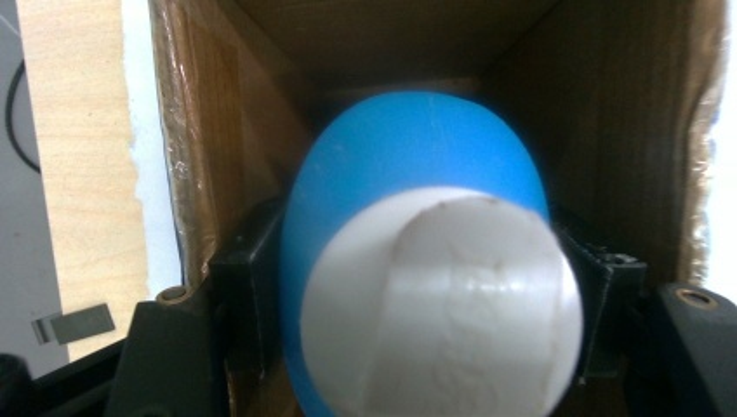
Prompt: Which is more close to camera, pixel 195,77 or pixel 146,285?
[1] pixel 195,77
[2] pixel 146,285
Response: [1] pixel 195,77

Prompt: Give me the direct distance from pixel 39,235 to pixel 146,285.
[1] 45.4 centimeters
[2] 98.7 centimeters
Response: [2] 98.7 centimeters

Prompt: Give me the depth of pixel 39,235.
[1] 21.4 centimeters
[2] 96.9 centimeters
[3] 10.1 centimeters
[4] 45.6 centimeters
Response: [2] 96.9 centimeters

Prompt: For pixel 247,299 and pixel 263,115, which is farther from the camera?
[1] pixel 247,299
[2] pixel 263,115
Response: [2] pixel 263,115

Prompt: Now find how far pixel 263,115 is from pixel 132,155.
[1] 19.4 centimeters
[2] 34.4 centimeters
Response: [1] 19.4 centimeters

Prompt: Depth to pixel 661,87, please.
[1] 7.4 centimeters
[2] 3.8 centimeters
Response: [1] 7.4 centimeters

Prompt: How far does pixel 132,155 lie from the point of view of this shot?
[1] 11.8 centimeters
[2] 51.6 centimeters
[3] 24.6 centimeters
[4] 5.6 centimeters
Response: [3] 24.6 centimeters

